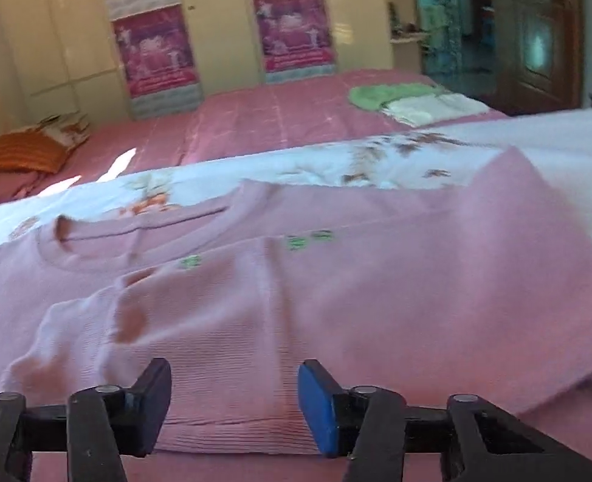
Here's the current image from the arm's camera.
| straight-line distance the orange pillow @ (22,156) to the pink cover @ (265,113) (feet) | 2.9 |
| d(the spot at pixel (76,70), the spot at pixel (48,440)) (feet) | 8.1 |
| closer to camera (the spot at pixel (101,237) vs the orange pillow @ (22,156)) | spot at pixel (101,237) |
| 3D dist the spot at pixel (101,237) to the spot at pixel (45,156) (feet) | 4.7 |
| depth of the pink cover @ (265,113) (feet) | 4.6 |
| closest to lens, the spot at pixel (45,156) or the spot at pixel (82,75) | spot at pixel (45,156) |
